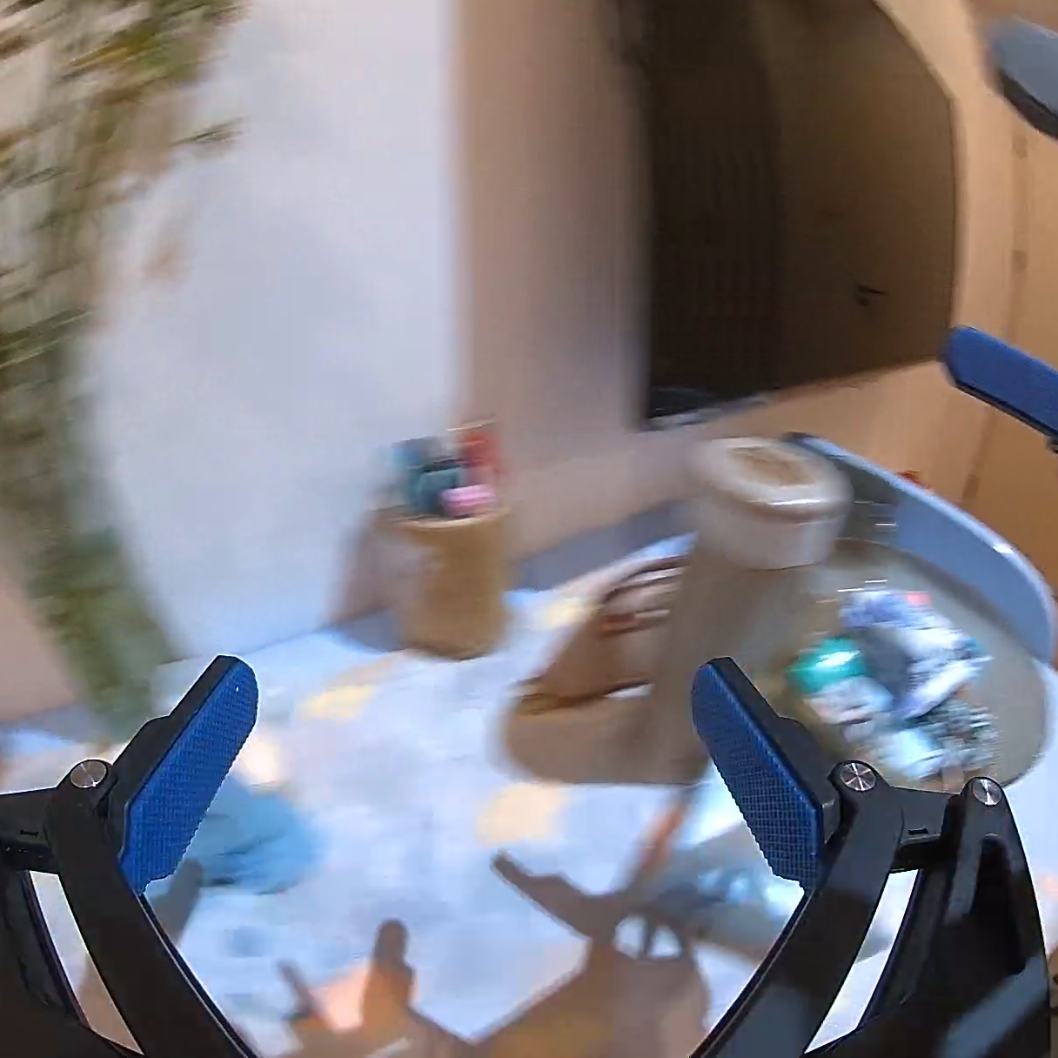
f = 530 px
### What's the camera's distance to the tan container seen at x=453, y=612, in meters? Reply in plain English.
The tan container seen at x=453, y=612 sits 0.37m from the camera.

### Determine the physical width of the tan container seen at x=453, y=612. In meters, please. Reply in plain English.
The real-world width of the tan container seen at x=453, y=612 is close to 0.08m.

